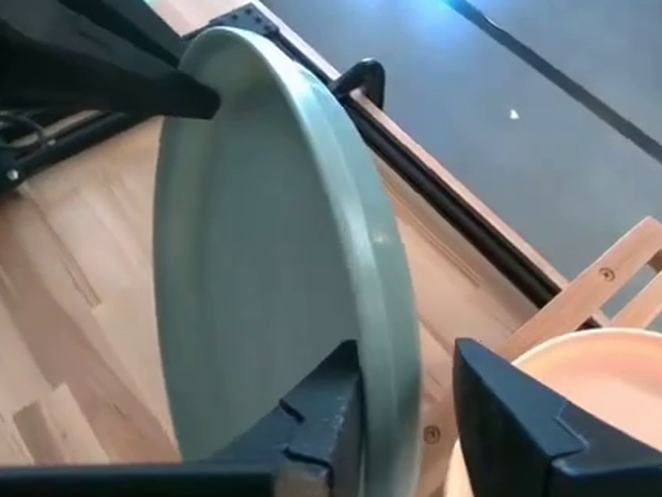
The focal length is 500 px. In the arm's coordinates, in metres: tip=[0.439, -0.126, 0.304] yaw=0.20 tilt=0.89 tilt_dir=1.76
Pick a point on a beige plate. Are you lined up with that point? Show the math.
Beige plate: at (634, 414)
Spot straight below the gripper: (413, 360)
Error right in the image: about 0.128 m
Error up in the image: about 0.029 m (as if seen from straight overhead; perspective puts the point's pixel below the landing spot)
Image right, in the arm's axes = (cos(yaw), sin(yaw)) = (cos(0.20), sin(0.20)) = (0.980, 0.199)
Image up, in the arm's axes = (-sin(yaw), cos(yaw)) = (-0.199, 0.980)
Move = error right * image right + error up * image up = 0.128 * (0.980, 0.199) + 0.029 * (-0.199, 0.980) = (0.120, 0.054) m
New position = tip + move = (0.439, -0.126) + (0.120, 0.054) = (0.559, -0.072) m
Distance to move = sqrt(0.120^2 + 0.054^2) = 0.132 m
Lined up (within 0.02 m)? 0.132 >= 0.02, so no
